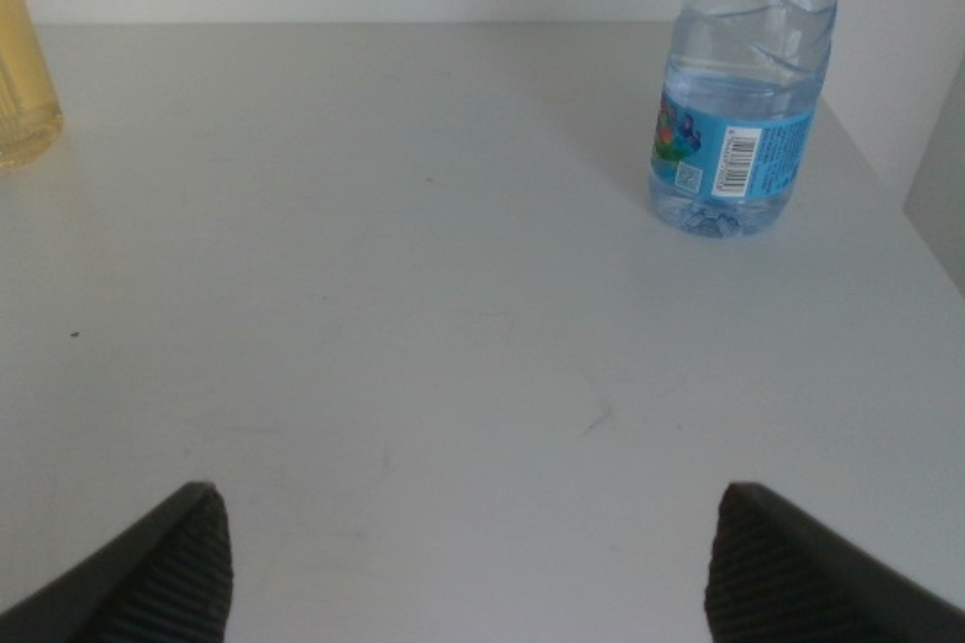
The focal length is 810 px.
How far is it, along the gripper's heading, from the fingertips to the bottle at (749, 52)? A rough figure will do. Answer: Roughly 9 in.
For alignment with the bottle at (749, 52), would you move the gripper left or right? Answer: right
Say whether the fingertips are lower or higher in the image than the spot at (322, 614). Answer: Higher.
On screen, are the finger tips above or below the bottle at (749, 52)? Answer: Below.
